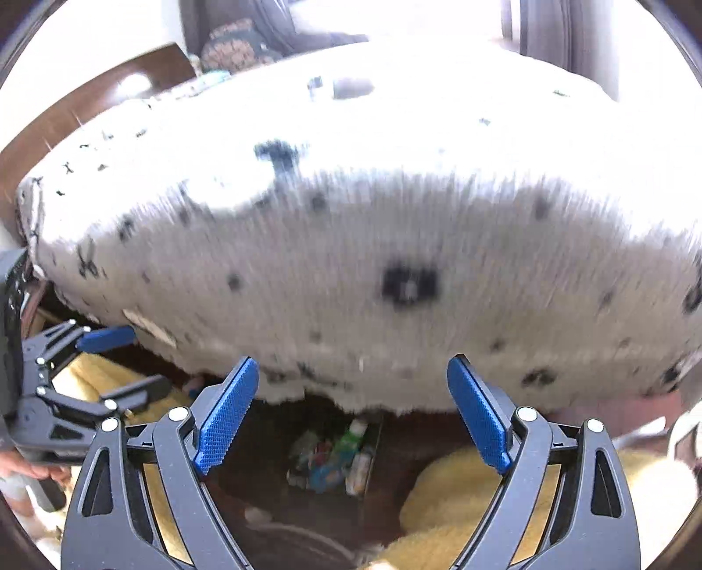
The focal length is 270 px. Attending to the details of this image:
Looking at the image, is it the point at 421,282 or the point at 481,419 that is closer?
the point at 481,419

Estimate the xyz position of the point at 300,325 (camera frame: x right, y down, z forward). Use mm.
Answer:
(-31, 23, 164)

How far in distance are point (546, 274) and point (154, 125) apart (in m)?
1.21

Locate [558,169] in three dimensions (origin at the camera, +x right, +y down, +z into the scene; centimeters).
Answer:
(12.2, -7.0, 11.2)

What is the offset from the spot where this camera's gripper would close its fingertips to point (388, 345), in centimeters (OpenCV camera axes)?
(2.2, -0.3, 2.7)

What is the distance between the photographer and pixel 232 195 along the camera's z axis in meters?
0.15

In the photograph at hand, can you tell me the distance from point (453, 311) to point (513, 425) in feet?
0.24

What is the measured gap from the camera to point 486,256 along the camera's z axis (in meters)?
0.11

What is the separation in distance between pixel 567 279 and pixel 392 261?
0.302 feet

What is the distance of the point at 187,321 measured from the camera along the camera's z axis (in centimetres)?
20.4

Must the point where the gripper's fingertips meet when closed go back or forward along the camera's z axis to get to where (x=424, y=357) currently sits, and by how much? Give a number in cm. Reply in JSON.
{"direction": "forward", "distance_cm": 2.8}

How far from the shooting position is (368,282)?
0.441ft

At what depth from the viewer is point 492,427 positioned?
0.07 meters

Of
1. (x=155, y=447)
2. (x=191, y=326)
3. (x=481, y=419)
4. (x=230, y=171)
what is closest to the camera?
(x=155, y=447)

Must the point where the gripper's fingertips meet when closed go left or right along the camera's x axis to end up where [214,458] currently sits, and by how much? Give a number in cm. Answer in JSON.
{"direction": "left", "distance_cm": 4.3}

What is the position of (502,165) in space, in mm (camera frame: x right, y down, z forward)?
(83, -67, 119)

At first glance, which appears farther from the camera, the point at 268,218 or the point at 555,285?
the point at 268,218

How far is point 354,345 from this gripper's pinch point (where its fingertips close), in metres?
0.04

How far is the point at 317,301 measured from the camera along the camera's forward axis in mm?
148

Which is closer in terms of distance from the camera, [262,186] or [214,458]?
[214,458]

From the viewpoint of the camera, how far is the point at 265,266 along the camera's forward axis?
0.15m

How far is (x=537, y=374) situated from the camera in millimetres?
148

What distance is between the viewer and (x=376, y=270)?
0.13 meters

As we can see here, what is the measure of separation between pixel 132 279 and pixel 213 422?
20.8 cm

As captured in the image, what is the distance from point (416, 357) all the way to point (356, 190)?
0.10 meters

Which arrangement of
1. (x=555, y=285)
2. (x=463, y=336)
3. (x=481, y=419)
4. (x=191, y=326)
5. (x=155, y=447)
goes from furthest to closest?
1. (x=191, y=326)
2. (x=463, y=336)
3. (x=555, y=285)
4. (x=481, y=419)
5. (x=155, y=447)

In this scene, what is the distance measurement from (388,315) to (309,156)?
108 millimetres
